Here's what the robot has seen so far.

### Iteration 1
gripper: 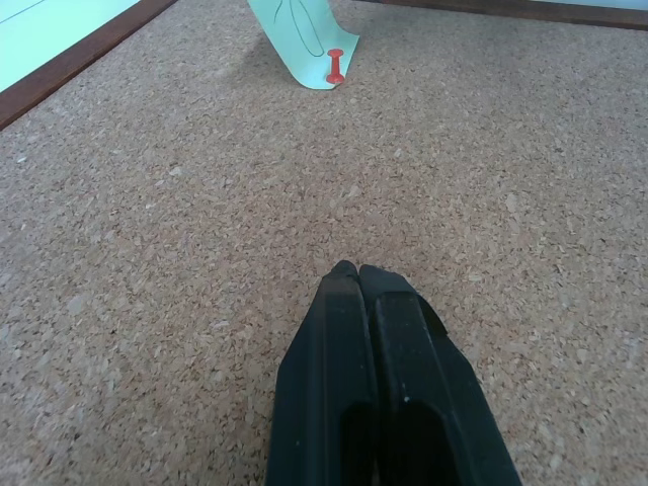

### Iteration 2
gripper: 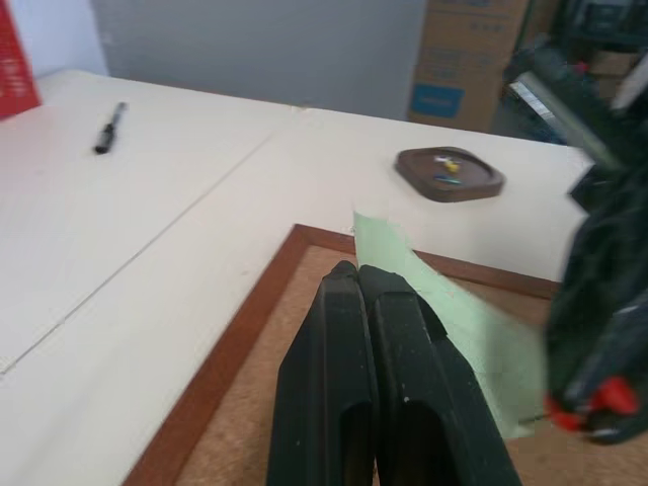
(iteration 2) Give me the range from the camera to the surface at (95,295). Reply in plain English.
I'd estimate 25.1cm.
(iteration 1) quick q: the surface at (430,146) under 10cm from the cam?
nope
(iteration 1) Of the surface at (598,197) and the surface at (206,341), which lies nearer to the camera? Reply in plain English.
The surface at (206,341), it seems.
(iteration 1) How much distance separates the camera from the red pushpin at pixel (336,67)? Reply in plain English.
17.3cm from the camera.
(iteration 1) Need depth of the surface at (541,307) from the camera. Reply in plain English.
10.5cm from the camera.
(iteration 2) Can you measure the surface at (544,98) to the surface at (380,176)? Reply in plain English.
They're about 28.4cm apart.
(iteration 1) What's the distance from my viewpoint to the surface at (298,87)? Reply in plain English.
Approximately 17.3cm.
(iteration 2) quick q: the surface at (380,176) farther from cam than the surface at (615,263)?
yep
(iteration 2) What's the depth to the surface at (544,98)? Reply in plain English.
About 12.4cm from the camera.
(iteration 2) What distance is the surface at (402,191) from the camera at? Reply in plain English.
About 38.4cm from the camera.
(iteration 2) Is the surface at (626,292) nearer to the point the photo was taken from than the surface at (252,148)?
yep
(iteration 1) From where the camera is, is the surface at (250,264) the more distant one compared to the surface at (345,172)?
nope
